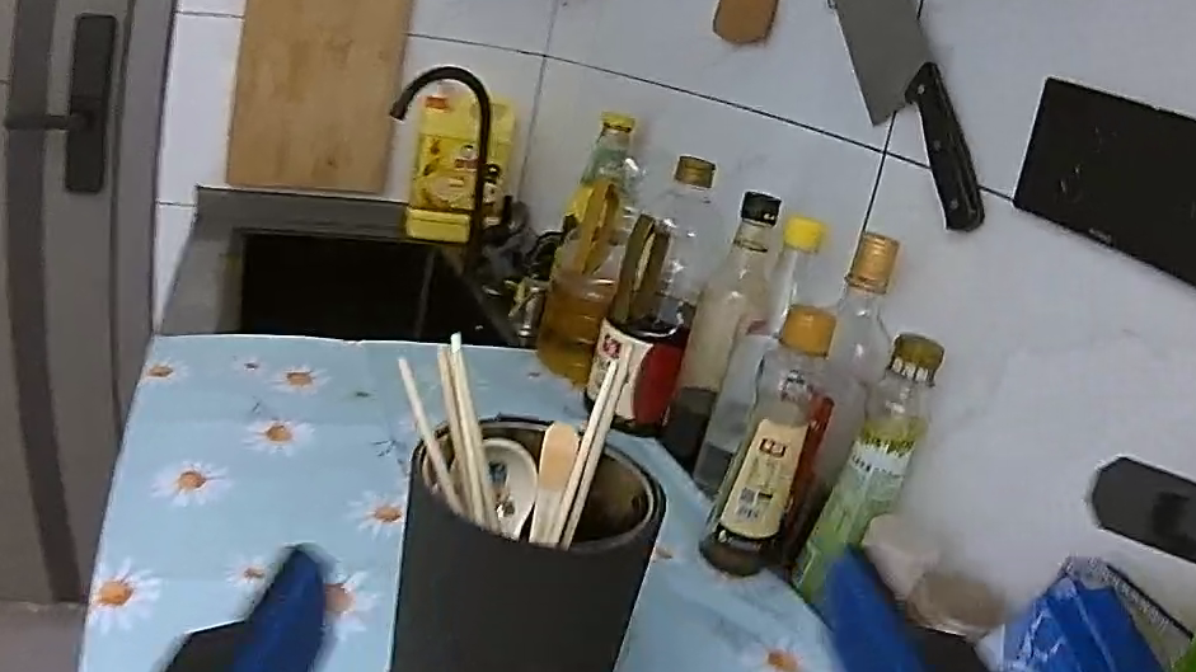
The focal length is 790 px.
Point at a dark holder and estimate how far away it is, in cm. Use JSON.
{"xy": [512, 631], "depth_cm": 29.2}
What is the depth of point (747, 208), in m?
0.63
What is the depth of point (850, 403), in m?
0.52
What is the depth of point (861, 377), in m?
0.51
